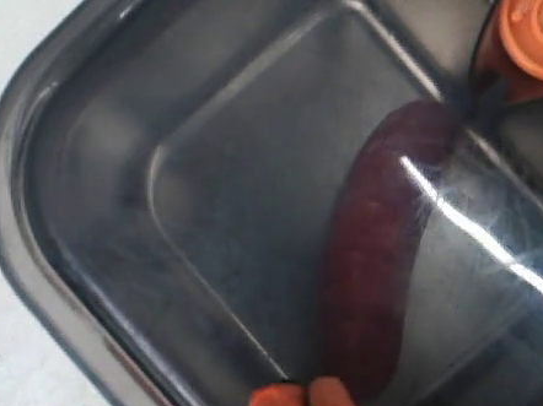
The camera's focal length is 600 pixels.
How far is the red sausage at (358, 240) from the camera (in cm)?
18.5
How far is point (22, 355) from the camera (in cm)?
20.0
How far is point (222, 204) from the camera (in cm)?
19.4
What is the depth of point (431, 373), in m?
0.192
